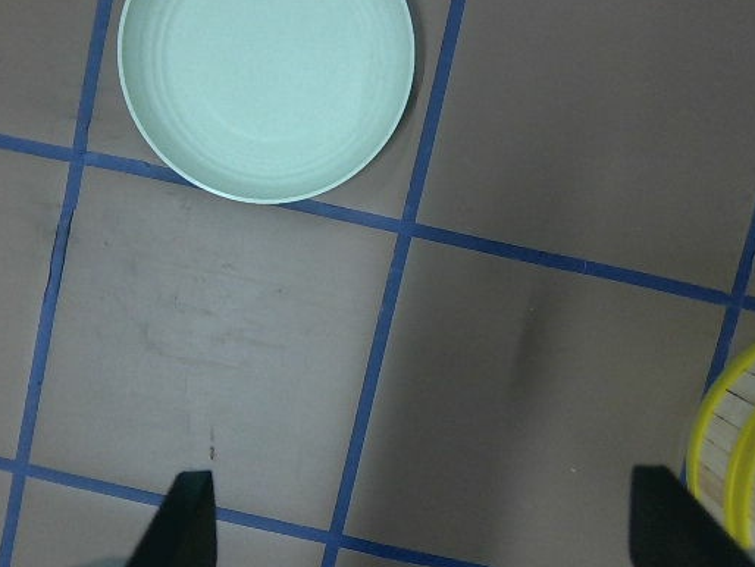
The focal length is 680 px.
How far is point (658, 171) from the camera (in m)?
0.483
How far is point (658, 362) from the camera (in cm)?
49.4
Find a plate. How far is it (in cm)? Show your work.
Location: (266, 47)
Edge pixels: (118, 52), (414, 52)
Size in the image = 414 − 118 = 296 px
Real size ≈ 20.2 cm
Depth = focal length × real size ÷ size in the image = 680 × 20.2 ÷ 296 = 46.4 cm
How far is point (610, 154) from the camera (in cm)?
48.3
